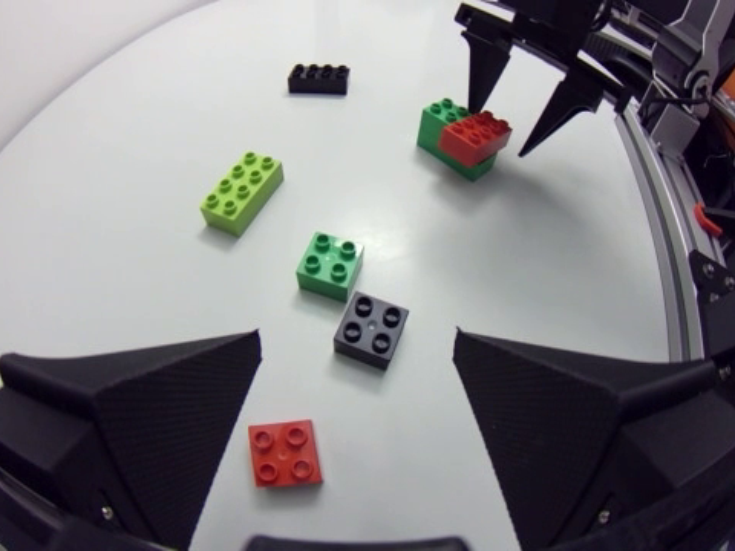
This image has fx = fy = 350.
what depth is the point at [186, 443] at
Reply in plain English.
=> The camera depth at the point at [186, 443] is 6.6 cm.
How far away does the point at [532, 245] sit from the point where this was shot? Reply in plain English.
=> The point at [532, 245] is at a depth of 23.9 cm.
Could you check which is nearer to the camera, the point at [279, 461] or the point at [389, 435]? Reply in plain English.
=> Between the point at [389, 435] and the point at [279, 461], the nearer to the camera turns out to be the point at [279, 461].
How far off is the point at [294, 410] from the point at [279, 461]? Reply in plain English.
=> The point at [279, 461] and the point at [294, 410] are 3.5 cm apart.
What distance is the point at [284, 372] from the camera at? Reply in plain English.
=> The estimated depth of the point at [284, 372] from the camera is 18.3 cm.
